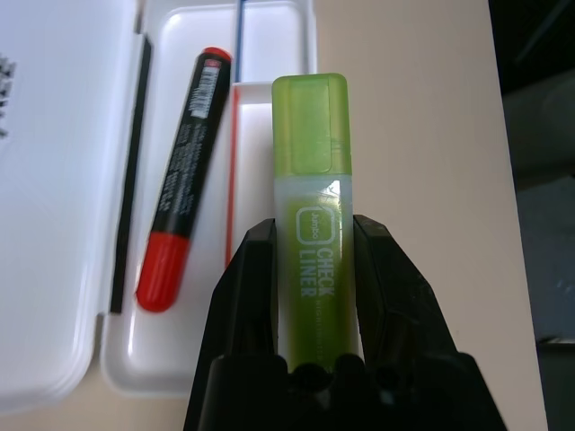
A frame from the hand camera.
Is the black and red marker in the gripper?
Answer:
No, it is lying in the white tray.
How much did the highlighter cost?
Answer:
Can't tell from the photo.
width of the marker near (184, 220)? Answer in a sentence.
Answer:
To grasp the marker near (184, 220), the gripper must open about 1.6 cm.
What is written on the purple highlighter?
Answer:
The highlighter is green, not purple, and it reads "CHECK LINER".
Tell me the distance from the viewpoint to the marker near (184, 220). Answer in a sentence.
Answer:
The estimated depth of the marker near (184, 220) from the camera is 15.1 cm.
